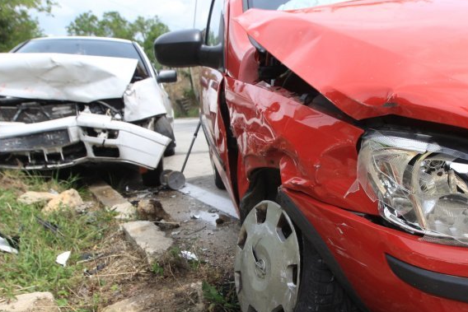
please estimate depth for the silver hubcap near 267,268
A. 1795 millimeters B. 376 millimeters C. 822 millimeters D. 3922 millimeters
A

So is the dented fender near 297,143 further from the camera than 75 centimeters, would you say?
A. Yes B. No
A

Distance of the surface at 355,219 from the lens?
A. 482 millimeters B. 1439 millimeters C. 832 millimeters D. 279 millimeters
B

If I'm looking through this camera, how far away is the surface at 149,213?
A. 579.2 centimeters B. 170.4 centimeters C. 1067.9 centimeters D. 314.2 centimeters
D

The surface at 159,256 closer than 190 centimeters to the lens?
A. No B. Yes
A

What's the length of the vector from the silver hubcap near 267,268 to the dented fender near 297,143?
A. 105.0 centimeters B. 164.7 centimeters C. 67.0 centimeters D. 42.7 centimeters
D

